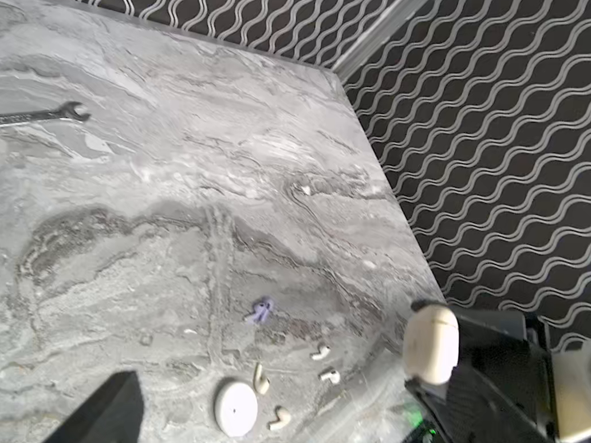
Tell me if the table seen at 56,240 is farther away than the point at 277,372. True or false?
False

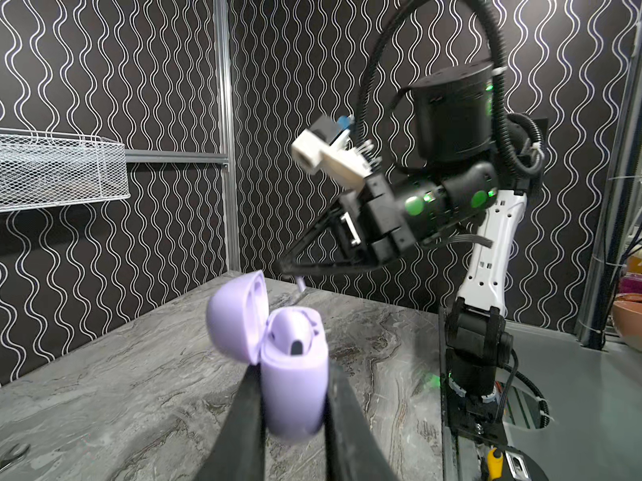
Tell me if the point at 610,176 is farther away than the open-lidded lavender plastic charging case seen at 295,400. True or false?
True

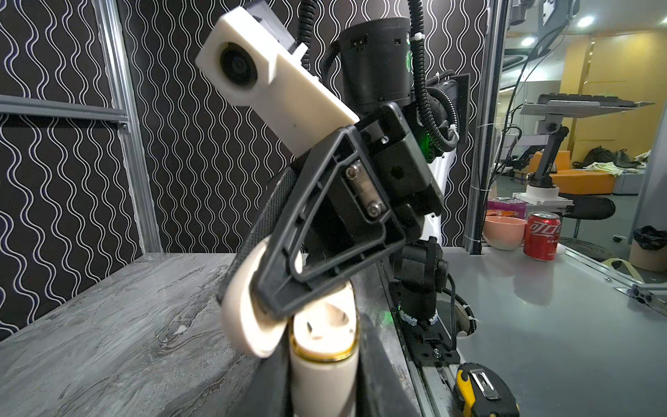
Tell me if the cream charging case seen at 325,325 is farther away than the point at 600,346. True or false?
False

